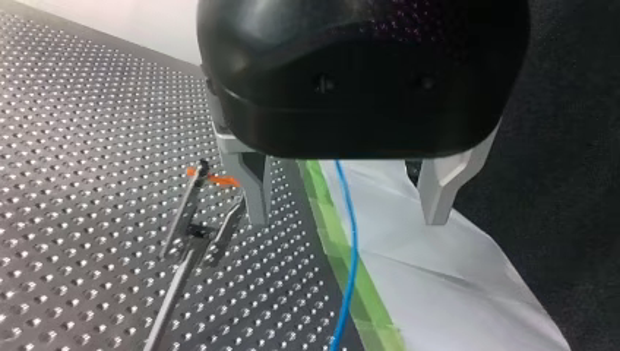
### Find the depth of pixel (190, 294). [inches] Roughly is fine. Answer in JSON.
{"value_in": 15}

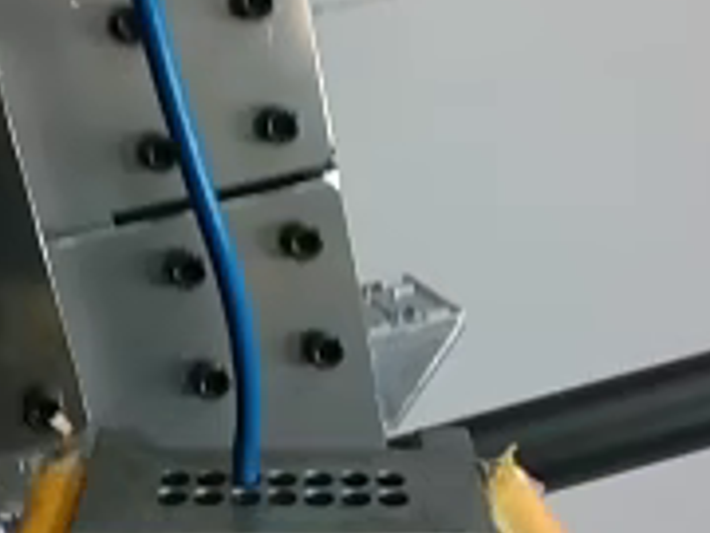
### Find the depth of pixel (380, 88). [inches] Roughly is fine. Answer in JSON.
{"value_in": 14}

